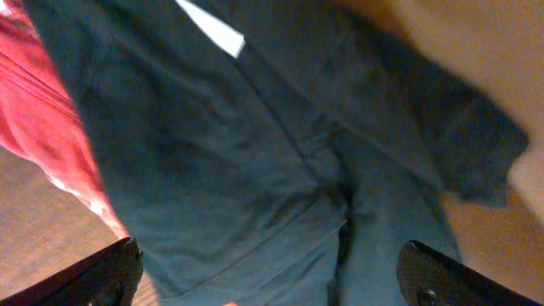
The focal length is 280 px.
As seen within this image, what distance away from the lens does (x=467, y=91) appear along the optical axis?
0.767 feet

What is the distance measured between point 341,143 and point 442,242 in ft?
0.389

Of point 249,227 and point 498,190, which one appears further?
point 498,190

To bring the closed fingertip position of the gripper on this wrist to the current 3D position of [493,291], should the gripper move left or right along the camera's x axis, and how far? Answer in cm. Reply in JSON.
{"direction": "right", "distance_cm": 5.0}

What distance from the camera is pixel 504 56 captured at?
0.240 metres

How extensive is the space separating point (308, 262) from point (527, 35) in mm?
274

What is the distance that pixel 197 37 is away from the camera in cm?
19.9

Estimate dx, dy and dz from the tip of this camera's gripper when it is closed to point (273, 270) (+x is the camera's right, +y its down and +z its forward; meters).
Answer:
(0.003, 0.047, 0.096)

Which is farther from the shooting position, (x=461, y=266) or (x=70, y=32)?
(x=70, y=32)

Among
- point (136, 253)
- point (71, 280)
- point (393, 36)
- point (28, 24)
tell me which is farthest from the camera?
point (393, 36)

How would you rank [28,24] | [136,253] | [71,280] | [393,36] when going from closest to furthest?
[71,280] < [136,253] < [28,24] < [393,36]

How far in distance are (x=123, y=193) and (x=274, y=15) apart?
16.6 cm

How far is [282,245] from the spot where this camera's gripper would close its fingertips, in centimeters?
10.0

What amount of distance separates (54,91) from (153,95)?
65 millimetres

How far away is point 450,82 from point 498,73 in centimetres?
4.7

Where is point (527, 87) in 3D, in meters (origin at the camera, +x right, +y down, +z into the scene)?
(0.226, -0.056, 0.240)

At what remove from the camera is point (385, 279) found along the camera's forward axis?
0.199 meters

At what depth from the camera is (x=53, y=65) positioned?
0.607 feet

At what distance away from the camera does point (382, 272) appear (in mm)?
199

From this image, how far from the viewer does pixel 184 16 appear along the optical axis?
199mm

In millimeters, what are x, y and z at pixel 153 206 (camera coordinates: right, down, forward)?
(-79, 37, 187)

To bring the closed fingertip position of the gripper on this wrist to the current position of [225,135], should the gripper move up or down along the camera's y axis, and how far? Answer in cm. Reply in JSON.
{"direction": "up", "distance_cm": 4.7}

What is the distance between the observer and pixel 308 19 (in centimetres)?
20.8

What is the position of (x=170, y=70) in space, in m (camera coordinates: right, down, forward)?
(-0.070, -0.058, 0.195)

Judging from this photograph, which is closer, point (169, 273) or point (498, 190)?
point (169, 273)

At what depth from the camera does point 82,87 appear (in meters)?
0.186

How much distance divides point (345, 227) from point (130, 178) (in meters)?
0.154
